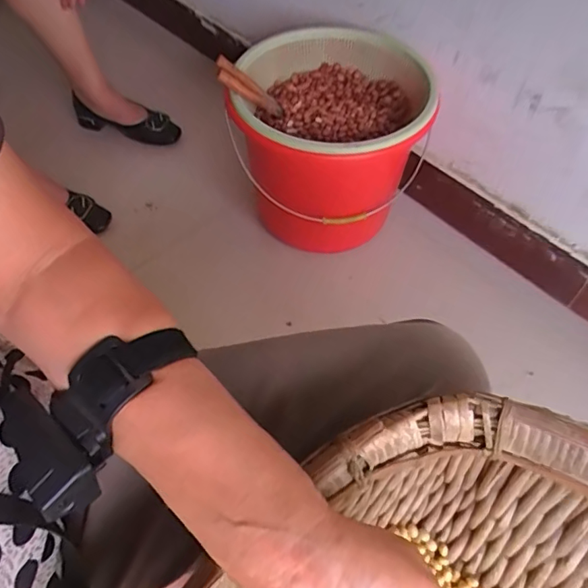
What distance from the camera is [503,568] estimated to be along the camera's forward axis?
358 millimetres

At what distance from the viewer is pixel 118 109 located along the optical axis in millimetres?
1139

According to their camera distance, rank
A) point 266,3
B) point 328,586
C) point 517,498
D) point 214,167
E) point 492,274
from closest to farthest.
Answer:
point 328,586 < point 517,498 < point 492,274 < point 266,3 < point 214,167

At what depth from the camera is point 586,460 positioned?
29.9 centimetres

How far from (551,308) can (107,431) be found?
2.908ft

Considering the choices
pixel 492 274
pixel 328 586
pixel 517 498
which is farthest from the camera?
pixel 492 274

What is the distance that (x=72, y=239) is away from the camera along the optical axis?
0.307 m

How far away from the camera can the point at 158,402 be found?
27.1 cm

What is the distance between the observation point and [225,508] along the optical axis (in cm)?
25.7

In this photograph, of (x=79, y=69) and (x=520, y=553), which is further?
(x=79, y=69)

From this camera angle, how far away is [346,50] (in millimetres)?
935

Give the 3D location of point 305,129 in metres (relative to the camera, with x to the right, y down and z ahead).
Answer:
(0.019, -0.261, 0.836)

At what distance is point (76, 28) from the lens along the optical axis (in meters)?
1.023

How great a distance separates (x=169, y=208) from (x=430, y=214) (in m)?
0.677

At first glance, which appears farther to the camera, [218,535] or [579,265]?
[579,265]

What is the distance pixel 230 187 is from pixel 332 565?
1.157 meters

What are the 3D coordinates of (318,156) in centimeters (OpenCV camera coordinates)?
(3.4, -19.0, 72.6)

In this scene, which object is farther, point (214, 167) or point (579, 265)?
point (214, 167)

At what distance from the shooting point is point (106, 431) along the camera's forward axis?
0.924 ft

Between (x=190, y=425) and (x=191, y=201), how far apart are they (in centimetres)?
115.2

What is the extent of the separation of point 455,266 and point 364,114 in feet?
1.253

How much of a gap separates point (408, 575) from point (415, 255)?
3.072ft

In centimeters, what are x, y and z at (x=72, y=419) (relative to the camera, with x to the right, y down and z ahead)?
(-11.9, 6.8, 28.2)
